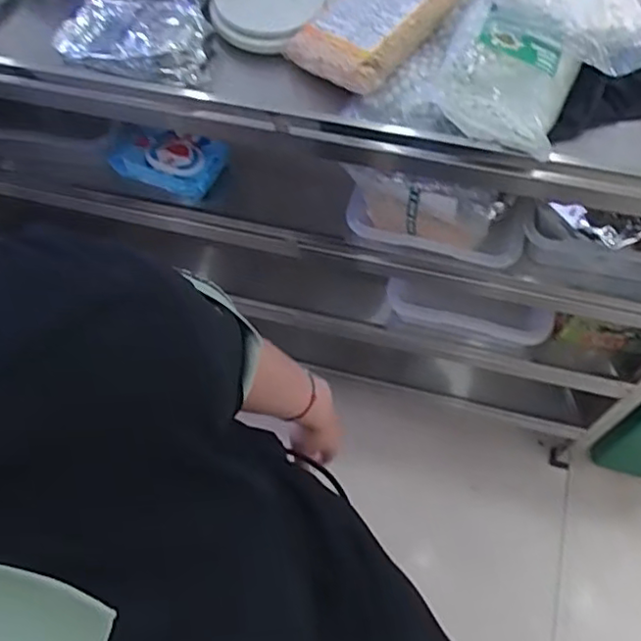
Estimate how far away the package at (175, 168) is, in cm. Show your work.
Opposite edges: (116, 139), (219, 177)
Physical size ≈ 16.9 cm
Size in pixels = sqrt((219 - 116)^2 + (177 - 139)^2) = 110 px
Focal length ≈ 650 px
Depth = focal length * physical size / size in pixels = 650 * 16.9 / 110 = 99.9 cm
